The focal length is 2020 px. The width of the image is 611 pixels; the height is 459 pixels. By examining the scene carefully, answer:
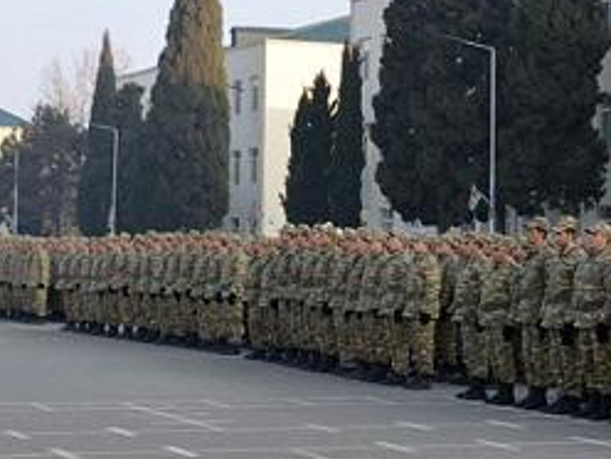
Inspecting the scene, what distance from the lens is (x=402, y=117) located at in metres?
53.0

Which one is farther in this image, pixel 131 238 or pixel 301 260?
pixel 131 238

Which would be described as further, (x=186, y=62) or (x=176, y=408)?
(x=186, y=62)

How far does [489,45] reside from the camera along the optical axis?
50000 millimetres

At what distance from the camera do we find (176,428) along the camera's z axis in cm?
1739

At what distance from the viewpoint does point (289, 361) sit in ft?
87.9

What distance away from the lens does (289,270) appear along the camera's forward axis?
26381mm

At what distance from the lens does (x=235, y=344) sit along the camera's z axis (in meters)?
30.1

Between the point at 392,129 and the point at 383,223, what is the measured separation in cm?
1030

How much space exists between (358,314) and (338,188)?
3694cm

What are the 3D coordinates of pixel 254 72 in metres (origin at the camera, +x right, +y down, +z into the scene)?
(-1.96, -6.08, 78.63)

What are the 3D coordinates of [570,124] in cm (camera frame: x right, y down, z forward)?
(613, -242, 4655)

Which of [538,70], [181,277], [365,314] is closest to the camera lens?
[365,314]

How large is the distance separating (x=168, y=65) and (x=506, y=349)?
5447cm

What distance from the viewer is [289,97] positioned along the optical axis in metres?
78.0

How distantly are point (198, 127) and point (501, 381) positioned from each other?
53.5 meters

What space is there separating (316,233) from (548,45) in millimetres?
21023

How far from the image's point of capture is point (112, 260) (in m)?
35.2

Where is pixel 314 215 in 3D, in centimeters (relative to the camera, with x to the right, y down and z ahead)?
(27, -42, 6270)

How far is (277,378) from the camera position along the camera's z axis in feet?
78.8

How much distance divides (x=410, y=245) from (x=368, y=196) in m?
41.8

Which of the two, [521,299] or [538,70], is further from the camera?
[538,70]

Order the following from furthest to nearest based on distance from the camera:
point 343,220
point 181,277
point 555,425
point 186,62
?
point 186,62
point 343,220
point 181,277
point 555,425
